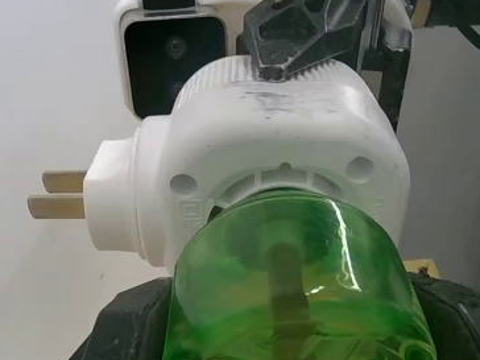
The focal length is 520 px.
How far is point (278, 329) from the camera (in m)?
0.072
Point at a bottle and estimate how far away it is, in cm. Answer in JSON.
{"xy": [293, 342], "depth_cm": 7.4}
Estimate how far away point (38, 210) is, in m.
0.130
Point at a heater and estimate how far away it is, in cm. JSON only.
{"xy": [273, 158], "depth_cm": 10.1}
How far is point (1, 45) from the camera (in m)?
0.349
